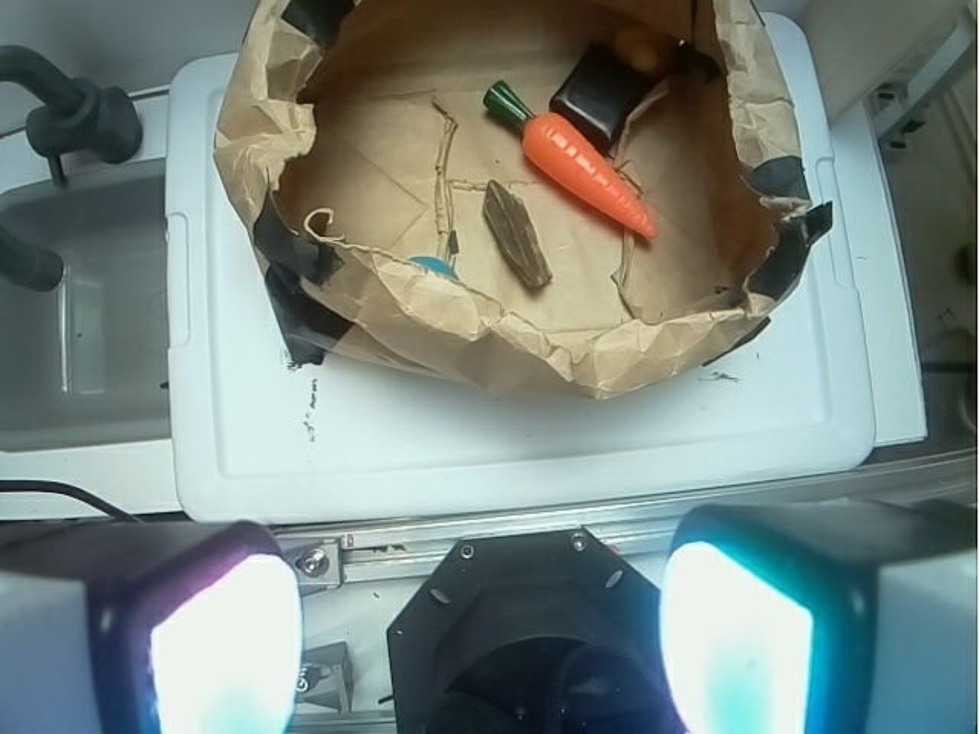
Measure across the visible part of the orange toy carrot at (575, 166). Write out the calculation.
Real span ≈ 12.8 cm
Opposite edges: (494, 85), (648, 239)
Span in pixels = √((648 − 494)² + (239 − 85)²) = 218 px
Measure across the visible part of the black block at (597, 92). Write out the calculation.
Real span ≈ 4.2 cm
Opposite edges: (569, 74), (629, 114)
Span in pixels = √((629 − 569)² + (114 − 74)²) = 72 px
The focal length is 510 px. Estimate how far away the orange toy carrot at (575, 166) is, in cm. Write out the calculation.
Depth = focal length × real span / span in pixels = 510 × 12.8 / 218 = 29.9 cm
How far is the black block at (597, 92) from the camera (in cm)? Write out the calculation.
Depth = focal length × real span / span in pixels = 510 × 4.2 / 72 = 29.8 cm
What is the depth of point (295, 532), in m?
0.295
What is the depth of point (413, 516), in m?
0.292
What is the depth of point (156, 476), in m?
0.309
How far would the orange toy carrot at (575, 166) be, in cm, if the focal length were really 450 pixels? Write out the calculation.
Depth = focal length × real span / span in pixels = 450 × 12.8 / 218 = 26.4 cm
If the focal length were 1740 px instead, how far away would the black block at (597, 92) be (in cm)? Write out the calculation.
Depth = focal length × real span / span in pixels = 1740 × 4.2 / 72 = 101.5 cm
